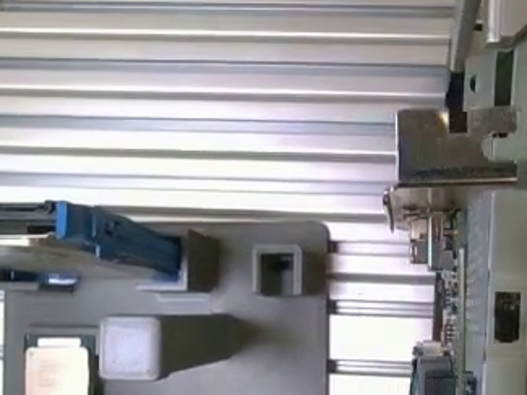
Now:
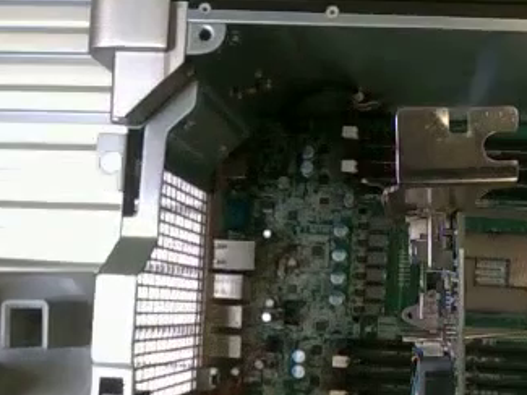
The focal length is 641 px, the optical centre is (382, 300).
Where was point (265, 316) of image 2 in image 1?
hidden
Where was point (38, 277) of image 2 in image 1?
[266, 226]
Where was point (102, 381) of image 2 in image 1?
[498, 295]
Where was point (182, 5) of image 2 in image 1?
out of view
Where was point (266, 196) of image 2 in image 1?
hidden
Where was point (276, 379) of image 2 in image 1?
hidden
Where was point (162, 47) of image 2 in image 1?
out of view
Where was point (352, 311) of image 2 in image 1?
out of view
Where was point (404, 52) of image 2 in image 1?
out of view
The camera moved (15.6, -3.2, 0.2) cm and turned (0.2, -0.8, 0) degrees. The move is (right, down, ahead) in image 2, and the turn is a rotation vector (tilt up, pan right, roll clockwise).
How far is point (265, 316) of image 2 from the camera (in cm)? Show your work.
Same point in image 1: hidden, so can't triangulate
Depth ≈ 38.2 cm
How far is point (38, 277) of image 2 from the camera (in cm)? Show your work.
Same point in image 1: (266, 226)
Lens distortion: small
With the camera's turn undone = (266, 226) rotated by (-0.2, 0.8, 0) degrees = (275, 228)
Shift in x = 275 - 38 = 237 px
Pixels from centre = 275 - 382 = -107 px
Depth = (focal length · move right - pixels from centre · move ahead) / shift = (641 · 15.6 - (-107) · 0.2) / 237 = (9999.6 - (-21.4)) / 237 = 10021 / 237 = 42.3 cm
